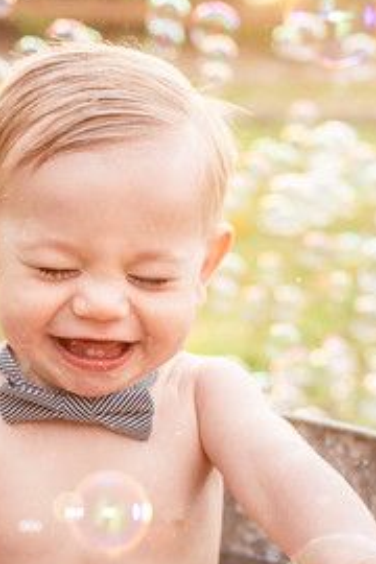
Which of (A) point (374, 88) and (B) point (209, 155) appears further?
(A) point (374, 88)

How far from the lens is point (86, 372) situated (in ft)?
4.96

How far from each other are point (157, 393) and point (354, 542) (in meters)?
0.26

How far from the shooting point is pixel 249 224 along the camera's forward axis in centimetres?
548

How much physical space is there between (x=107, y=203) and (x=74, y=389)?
192 millimetres

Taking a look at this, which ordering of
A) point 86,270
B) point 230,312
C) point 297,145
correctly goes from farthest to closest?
point 297,145, point 230,312, point 86,270

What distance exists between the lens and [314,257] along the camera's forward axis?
483cm

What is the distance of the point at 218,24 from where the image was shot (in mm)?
2835

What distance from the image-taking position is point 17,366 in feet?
5.24

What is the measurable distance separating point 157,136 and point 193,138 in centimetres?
5

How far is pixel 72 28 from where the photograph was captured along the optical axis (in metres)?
3.26

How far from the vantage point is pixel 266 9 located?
1127cm

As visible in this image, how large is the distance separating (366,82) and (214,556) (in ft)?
28.7

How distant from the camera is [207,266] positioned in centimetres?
161

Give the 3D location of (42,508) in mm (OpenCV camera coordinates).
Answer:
(-137, 214, 1541)

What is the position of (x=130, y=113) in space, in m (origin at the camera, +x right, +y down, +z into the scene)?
(-0.05, -0.15, 1.50)

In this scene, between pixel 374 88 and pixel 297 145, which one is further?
pixel 374 88

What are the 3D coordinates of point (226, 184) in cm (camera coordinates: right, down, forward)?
(4, -9, 160)

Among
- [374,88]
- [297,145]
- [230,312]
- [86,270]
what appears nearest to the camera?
[86,270]

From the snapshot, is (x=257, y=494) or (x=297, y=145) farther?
(x=297, y=145)

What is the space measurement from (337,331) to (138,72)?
245 cm

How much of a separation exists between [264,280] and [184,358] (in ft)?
9.35

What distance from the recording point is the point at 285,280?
4.55m
